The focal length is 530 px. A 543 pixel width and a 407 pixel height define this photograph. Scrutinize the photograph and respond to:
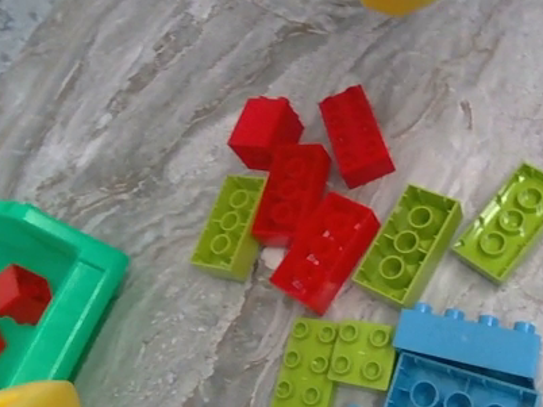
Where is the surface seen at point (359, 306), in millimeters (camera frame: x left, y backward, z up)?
(-49, -291, -57)

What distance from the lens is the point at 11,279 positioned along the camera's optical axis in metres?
0.38

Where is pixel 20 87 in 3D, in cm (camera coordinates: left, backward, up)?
(25.5, -57.7, 11.9)

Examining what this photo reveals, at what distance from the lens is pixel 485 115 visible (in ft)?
1.03

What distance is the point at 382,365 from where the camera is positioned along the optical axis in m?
0.25

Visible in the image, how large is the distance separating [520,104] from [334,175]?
0.12 metres

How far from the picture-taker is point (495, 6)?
1.166 ft

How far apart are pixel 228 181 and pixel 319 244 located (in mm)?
85

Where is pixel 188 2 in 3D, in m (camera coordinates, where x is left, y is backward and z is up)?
(0.078, -0.522, 0.193)

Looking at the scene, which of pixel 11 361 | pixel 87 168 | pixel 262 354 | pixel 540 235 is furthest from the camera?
pixel 87 168

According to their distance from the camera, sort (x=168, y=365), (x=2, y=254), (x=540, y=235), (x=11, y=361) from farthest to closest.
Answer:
(x=2, y=254), (x=11, y=361), (x=168, y=365), (x=540, y=235)

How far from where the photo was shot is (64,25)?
60.5 cm

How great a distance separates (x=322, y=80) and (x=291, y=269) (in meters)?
0.16

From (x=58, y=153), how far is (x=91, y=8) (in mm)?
199

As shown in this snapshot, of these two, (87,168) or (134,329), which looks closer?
(134,329)

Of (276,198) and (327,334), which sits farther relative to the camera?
(276,198)

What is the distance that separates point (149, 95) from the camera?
18.68 inches

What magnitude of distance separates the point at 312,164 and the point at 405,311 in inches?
4.67

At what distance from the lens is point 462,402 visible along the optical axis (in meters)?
0.23

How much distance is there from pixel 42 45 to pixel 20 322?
0.34 metres

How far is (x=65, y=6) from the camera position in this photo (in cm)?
62.6

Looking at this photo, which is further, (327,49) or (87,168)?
(87,168)

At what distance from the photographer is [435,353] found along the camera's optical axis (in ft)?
0.76
